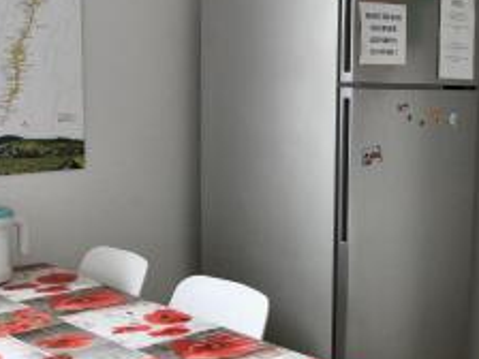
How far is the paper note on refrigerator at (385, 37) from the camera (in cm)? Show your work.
Edge pixels: (381, 2), (381, 66)
True span: about 19.8 cm
Span in the image = 66 - 2 = 64 px
Focal length: about 870 px
Depth = focal length * true span / span in the image = 870 * 19.8 / 64 = 269.2 cm
